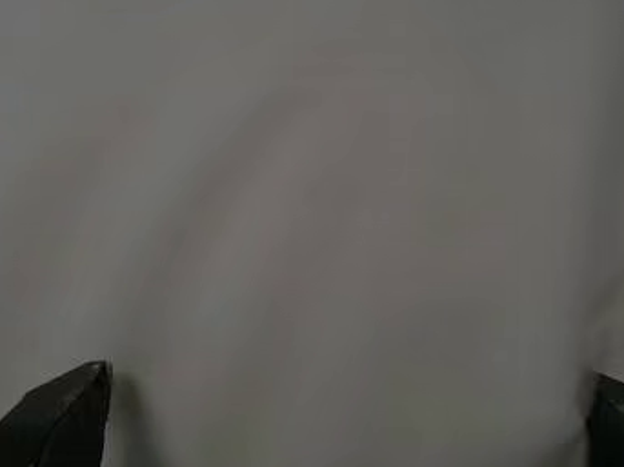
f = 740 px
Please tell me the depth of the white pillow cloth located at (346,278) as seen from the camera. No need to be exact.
About 4 in.
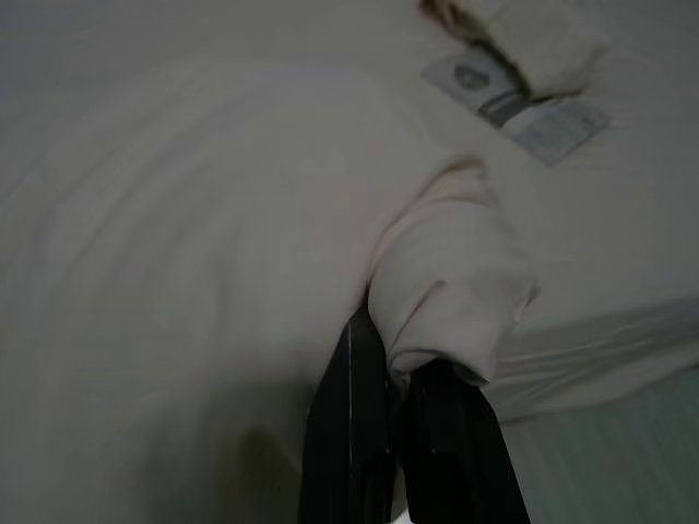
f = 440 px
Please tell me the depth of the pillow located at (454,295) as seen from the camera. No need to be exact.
About 3 in.
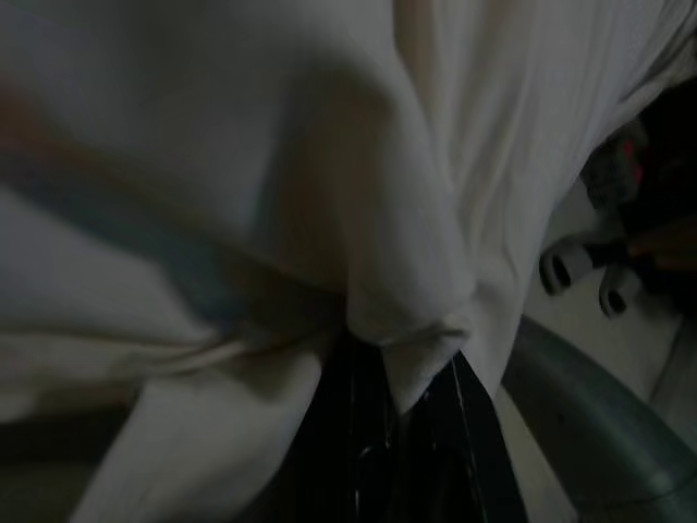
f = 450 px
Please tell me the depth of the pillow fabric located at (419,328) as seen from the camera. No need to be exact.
About 3 in.
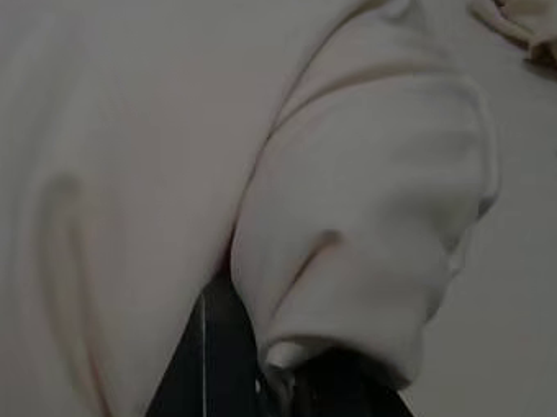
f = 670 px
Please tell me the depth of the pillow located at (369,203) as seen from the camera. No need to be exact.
About 3 in.
